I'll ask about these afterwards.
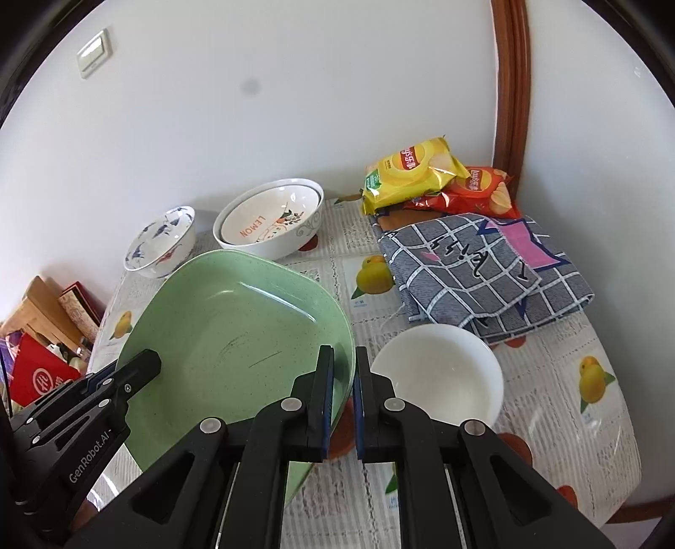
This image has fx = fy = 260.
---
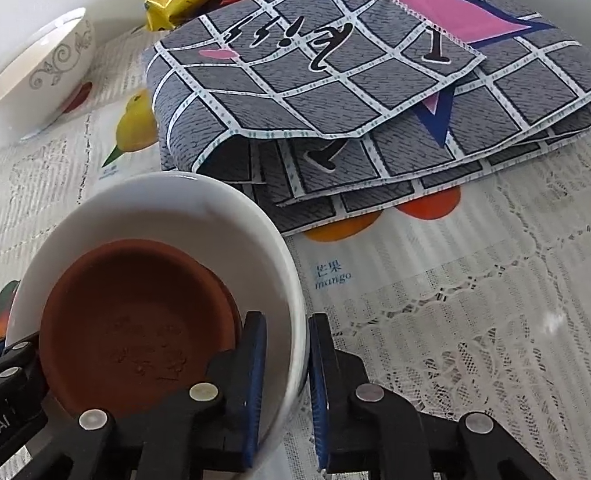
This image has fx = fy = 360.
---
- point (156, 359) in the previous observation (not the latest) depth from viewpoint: 13.5 cm
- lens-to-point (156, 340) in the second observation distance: 12.2 cm
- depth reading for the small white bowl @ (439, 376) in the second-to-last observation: 24.3 cm
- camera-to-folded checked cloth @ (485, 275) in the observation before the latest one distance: 30.1 cm
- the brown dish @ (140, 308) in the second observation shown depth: 12.4 cm
